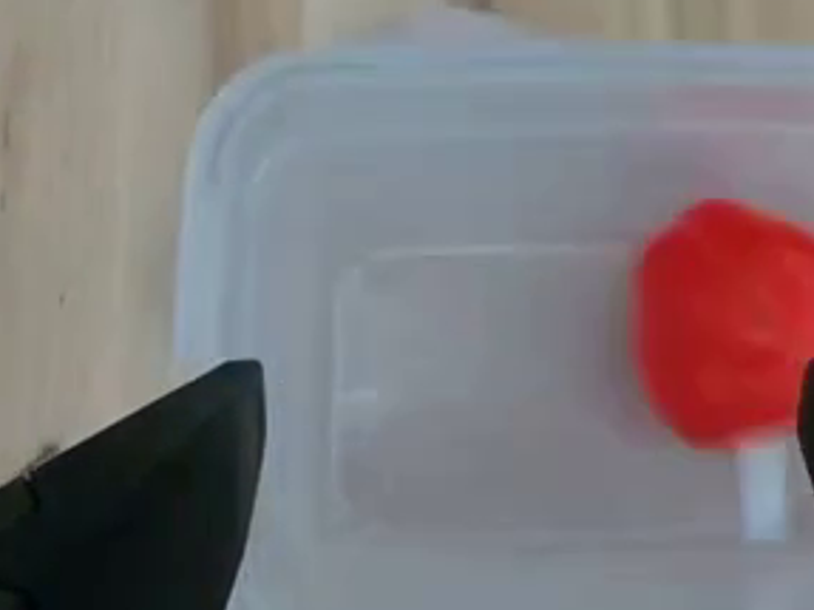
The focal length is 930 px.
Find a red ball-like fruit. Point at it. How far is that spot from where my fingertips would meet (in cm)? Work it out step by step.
Where the fingertips would meet: at (550, 399), depth ≈ 10.9 cm
Red ball-like fruit: at (753, 319), depth ≈ 21.2 cm
Ahead = object depth - fingertip depth = 21.2 - 10.9 = 10.3 cm
Right of the fingertips ≈ 5.7 cm
Down from the fingertips ≈ -0.1 cm
Straight-line distance = sqrt(ahead^2 + right^2 + down^2) = sqrt(10.3^2 + 5.7^2 + (-0.1)^2) = 11.8 cm
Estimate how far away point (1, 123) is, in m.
0.265
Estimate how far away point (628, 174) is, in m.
0.267
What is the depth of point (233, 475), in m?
0.093
